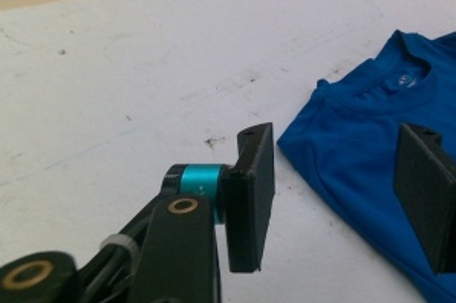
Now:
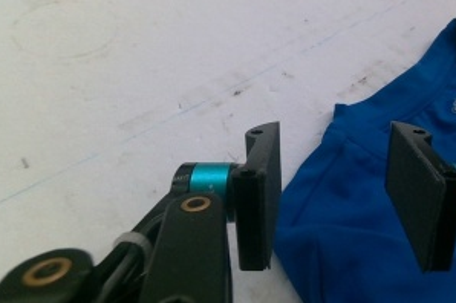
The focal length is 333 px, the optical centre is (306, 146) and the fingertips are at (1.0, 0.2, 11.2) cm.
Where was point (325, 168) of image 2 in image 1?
[314, 113]
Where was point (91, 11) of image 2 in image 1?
[151, 40]
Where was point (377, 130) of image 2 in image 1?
[346, 94]
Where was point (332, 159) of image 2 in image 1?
[318, 108]
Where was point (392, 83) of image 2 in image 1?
[355, 69]
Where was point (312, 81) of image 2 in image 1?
[301, 73]
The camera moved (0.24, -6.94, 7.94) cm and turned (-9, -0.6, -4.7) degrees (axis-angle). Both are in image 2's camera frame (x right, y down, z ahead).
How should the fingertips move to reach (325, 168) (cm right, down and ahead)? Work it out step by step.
Match in image 1: (314, 113)
Lens distortion: small
Corrected for the turn = (314, 113) rotated by (9, 0.6, 4.7) degrees = (323, 60)
Shift in y = 60 − 168 = -108 px
Pixels from centre = 60 − 146 = -86 px
Depth = (focal length × move down − pixels from centre × move ahead) / shift = (333 × (-6.94) − (-86) × 7.94) / (-108) = (-2311.02 − (-682.84)) / (-108) = -1628.18 / (-108) = 15.1 cm
Right of the camera = (x − centre x) × depth / focal length = (325 − 306) × 15.1 / 333 = 0.9 cm
Down from the camera = (y − centre y) × depth / focal length = (168 − 146) × 15.1 / 333 = 1.0 cm
From the fingertips = (right, down, depth) − fingertips = (0.9, 1.0, 15.1) − (1.0, 0.2, 11.2) = (-0.1, 0.8, 3.9) cm
If I closed now, would that point be between the fingertips? no
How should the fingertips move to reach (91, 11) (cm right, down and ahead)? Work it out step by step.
Match in image 1: (151, 40)
Lens distortion: small
Corrected for the turn = (151, 40) rotated by (9, 0.6, 4.7) degrees = (157, -34)
Shift in x = 157 − 91 = 66 px
Pixels from centre = 157 − 306 = -149 px
Depth = (focal length × move right − pixels from centre × move ahead) / shift = (333 × 0.24 − (-149) × 7.94) / 66 = (79.92 − (-1183.06)) / 66 = 1262.98 / 66 = 19.1 cm
Right of the camera ≈ -12.5 cm
Down from the camera ≈ -7.9 cm
From the fingertips = (right, down, depth) − fingertips = (-12.5, -7.9, 19.1) − (1.0, 0.2, 11.2) = (-13.5, -8.1, 7.9) cm
If I closed now, would that point be between the fingertips? no
